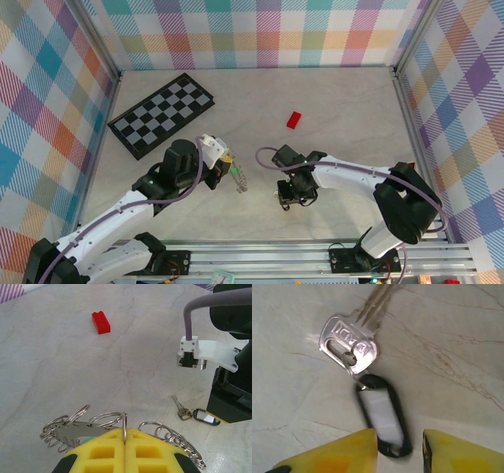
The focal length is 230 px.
Q: To point my fingers straight at the small silver black-tagged key located at (350, 338), up or down in my image?
A: Go up to aim at the small silver black-tagged key located at (350, 338).
Q: How far forward of the tool tip is the small silver black-tagged key located at (350, 338), along the tool axis (centimetres)?
A: 2.2 centimeters in the pointing direction.
Q: What lateral offset do the fingertips have to make up to be aligned with the small silver black-tagged key located at (350, 338) (centimetres)?
A: Best guess: 2.1 centimeters left.
